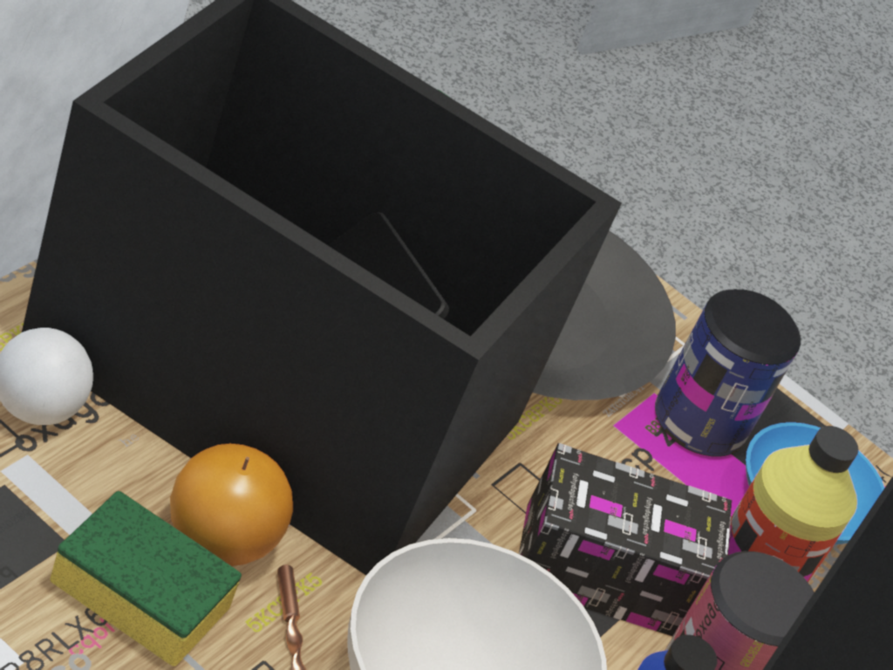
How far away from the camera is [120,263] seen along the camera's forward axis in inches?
53.77

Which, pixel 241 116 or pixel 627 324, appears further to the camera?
pixel 627 324

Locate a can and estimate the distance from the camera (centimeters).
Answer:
(726,372), 151.7 centimeters

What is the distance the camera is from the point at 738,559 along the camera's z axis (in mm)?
1360

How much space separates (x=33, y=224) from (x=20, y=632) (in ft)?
2.442

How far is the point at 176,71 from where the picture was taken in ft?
4.581

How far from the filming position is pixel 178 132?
4.793ft

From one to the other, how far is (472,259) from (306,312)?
198mm

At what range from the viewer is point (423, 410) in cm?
130.0

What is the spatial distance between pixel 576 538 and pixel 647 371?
0.235 metres

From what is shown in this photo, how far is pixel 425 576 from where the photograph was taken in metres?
1.367

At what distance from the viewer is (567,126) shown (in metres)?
3.261

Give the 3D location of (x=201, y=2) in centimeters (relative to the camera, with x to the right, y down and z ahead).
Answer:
(-36.8, -50.1, 321.1)

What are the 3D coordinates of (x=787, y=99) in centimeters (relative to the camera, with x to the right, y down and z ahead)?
(55.8, -38.6, 348.7)

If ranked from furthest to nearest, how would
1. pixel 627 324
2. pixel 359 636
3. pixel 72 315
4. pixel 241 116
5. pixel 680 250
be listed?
1. pixel 680 250
2. pixel 627 324
3. pixel 241 116
4. pixel 72 315
5. pixel 359 636

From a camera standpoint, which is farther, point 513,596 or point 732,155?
point 732,155

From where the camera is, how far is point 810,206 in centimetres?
330.1

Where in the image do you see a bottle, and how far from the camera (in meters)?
(799, 502), 1.409 meters

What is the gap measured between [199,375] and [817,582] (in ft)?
1.548
